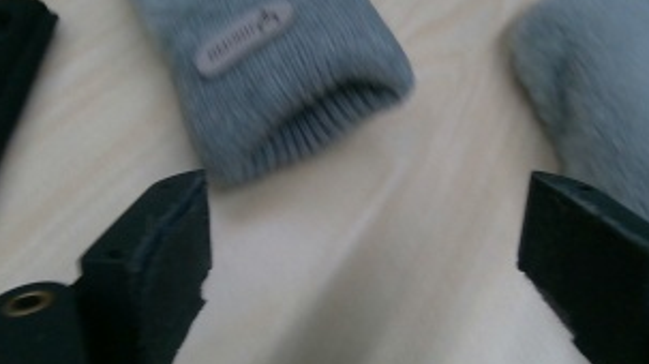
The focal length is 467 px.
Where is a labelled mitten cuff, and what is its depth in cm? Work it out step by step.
Position in the image: (283, 75)
Edge pixels: (186, 112), (377, 16)
Size in pixels = sqrt((377 - 186)**2 + (112 - 16)**2) = 214 px
Physical size ~ 7.3 cm
Depth = focal length * physical size / size in pixels = 467 * 7.3 / 214 = 15.9 cm
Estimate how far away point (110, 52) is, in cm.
19.9
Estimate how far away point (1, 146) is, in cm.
16.8
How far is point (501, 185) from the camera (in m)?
0.181
